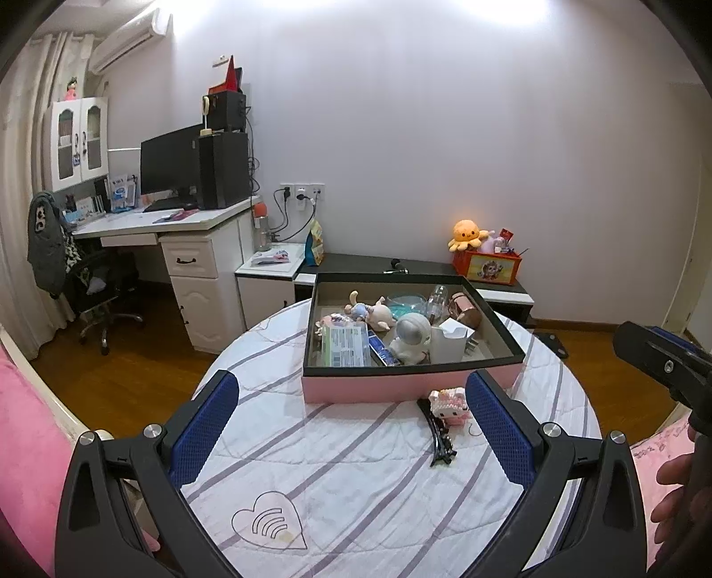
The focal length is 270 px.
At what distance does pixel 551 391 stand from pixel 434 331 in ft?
0.684

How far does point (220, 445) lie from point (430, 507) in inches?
8.69

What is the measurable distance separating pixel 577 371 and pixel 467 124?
1574 millimetres

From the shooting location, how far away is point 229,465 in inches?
8.53

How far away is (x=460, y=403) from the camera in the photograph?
254 mm

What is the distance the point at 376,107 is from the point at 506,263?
1.022 meters

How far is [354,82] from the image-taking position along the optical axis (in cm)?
107.9

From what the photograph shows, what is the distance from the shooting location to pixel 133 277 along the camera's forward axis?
1.370m

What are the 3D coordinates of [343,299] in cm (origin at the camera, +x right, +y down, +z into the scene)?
(-1.1, 1.2, 49.5)

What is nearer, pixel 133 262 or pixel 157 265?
pixel 133 262

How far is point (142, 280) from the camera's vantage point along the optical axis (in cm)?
183.6

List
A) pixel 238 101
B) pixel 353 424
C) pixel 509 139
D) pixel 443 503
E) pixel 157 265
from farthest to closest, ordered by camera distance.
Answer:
pixel 157 265 → pixel 509 139 → pixel 238 101 → pixel 353 424 → pixel 443 503

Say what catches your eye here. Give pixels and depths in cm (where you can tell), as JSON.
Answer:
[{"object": "office chair", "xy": [98, 285]}, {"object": "round striped table", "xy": [312, 480], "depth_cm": 21.5}, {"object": "black hair clip", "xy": [438, 438], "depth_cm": 25.4}, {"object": "copper cup", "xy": [465, 307], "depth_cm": 42.4}, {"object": "monitor", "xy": [169, 165], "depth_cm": 120.7}]

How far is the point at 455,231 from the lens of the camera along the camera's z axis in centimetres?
128.5

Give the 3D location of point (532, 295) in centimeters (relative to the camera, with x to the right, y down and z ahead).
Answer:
(119.5, 1.4, 150.3)

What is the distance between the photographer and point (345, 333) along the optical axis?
34.3 centimetres

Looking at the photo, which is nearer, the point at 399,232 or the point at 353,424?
the point at 353,424

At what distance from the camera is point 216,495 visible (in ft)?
0.604
